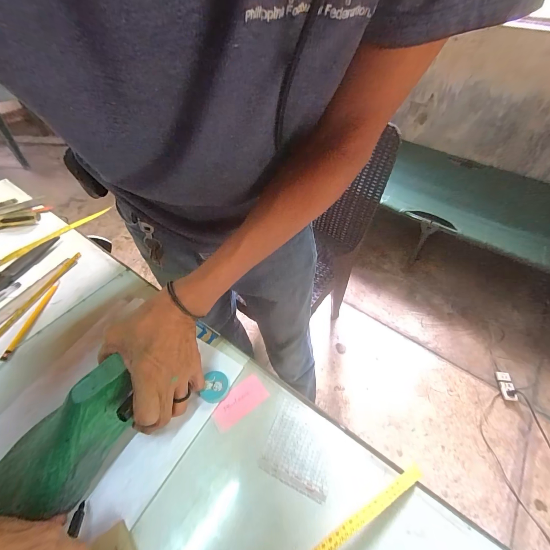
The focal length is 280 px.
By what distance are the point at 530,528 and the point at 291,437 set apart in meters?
1.095

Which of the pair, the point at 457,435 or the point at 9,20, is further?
the point at 457,435

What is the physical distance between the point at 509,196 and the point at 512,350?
762 millimetres

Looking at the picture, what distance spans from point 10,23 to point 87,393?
0.949 feet

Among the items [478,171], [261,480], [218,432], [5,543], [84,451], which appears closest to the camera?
[5,543]

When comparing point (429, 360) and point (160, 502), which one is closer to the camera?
point (160, 502)

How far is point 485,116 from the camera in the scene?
1327 mm

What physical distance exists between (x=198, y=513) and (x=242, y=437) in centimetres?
8.2

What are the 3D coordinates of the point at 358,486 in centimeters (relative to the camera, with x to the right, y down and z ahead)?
(9.3, 23.6, 31.1)

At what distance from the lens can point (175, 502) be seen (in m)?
0.303

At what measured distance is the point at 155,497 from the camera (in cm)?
30.3

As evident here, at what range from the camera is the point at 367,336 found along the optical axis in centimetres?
123.4

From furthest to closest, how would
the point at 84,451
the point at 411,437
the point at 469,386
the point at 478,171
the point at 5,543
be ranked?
the point at 478,171 → the point at 469,386 → the point at 411,437 → the point at 84,451 → the point at 5,543

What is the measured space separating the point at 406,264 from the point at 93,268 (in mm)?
1438

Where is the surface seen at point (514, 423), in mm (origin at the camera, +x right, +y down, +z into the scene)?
(894, 555, 1039)

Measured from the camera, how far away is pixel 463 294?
138.3 cm

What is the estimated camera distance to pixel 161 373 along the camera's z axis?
0.957 ft

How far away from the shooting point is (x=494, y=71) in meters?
1.225

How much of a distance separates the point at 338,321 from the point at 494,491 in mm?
749

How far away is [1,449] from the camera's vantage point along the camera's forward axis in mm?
320

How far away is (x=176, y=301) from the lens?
30.4cm

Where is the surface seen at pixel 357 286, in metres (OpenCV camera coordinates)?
(0.406, 0.059, 1.377)

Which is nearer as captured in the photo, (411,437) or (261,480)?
(261,480)
